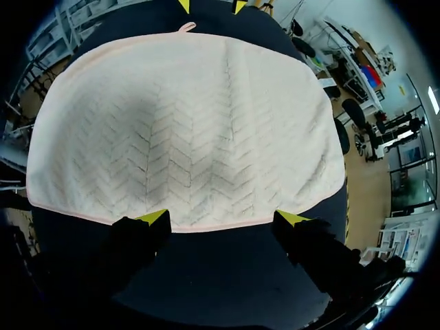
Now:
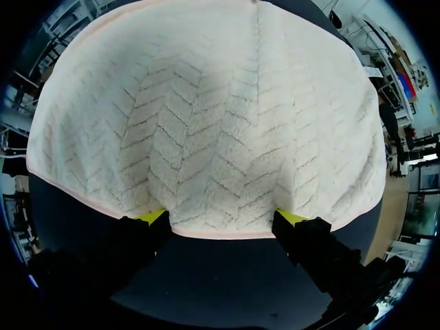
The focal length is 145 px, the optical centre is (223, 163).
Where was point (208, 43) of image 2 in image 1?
[193, 91]
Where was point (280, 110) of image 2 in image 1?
[248, 140]
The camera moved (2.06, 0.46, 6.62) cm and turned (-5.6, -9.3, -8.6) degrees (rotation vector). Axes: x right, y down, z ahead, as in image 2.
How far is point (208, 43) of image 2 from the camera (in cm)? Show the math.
Same point in image 1: (193, 91)
Lens distortion: too large to triangulate
Estimated depth ≈ 11.9 cm
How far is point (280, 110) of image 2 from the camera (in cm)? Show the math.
Same point in image 1: (248, 140)
Lens distortion: too large to triangulate
Estimated depth ≈ 11.0 cm
